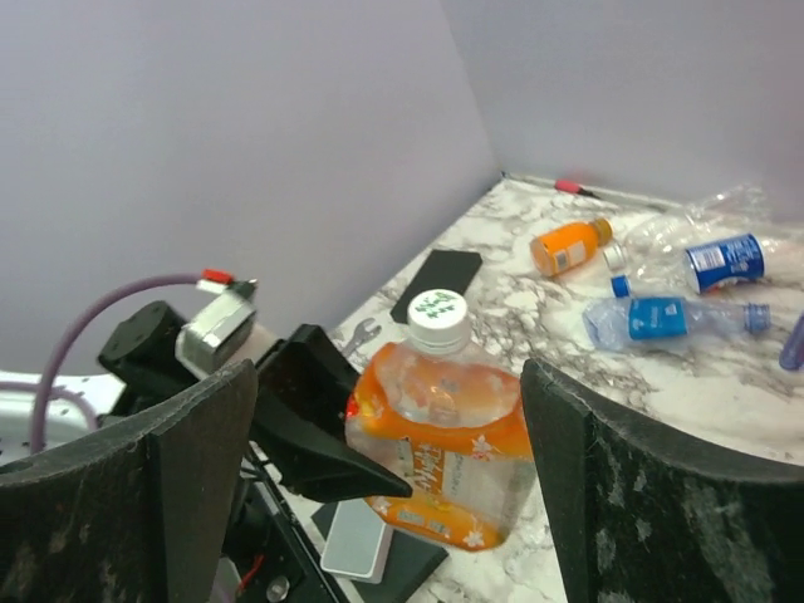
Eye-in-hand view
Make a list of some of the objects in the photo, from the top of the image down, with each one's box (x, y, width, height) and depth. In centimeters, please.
red screwdriver: [554, 180, 46, 20]; 90.4 cm
clear plastic bottle: [604, 185, 165, 89]; 66.5 cm
orange bottle: [530, 219, 82, 57]; 72.8 cm
clear plastic bottle: [612, 225, 192, 71]; 63.8 cm
black smartphone: [391, 250, 91, 74]; 84.5 cm
orange bottle: [345, 290, 190, 260]; 25.2 cm
clear plastic bottle: [583, 296, 187, 54]; 61.8 cm
metal wrench: [342, 318, 40, 40]; 86.2 cm
white rectangular box: [320, 499, 73, 85]; 54.5 cm

